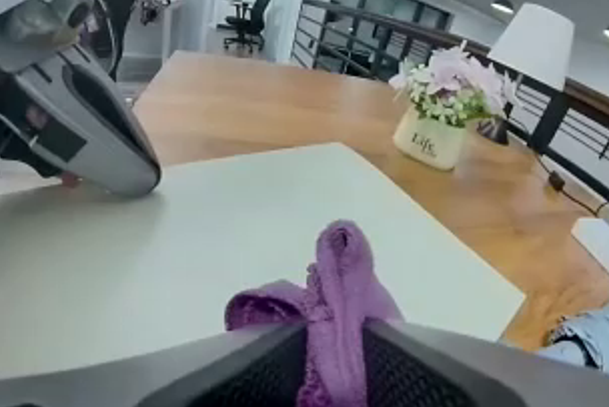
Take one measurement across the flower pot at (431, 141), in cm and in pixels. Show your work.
Physical span ≈ 11.4 cm
Edge pixels: (398, 128), (460, 152)
Span in pixels = √((460 - 398)² + (152 - 128)²) = 66 px
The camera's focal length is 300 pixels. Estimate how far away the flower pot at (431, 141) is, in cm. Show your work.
Depth = focal length × physical span / span in pixels = 300 × 11.4 / 66 = 51.8 cm
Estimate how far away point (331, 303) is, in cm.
10.6
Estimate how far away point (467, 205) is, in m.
0.430
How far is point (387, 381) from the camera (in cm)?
8.7
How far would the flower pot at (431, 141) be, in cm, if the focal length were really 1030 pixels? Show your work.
Depth = focal length × physical span / span in pixels = 1030 × 11.4 / 66 = 177.9 cm
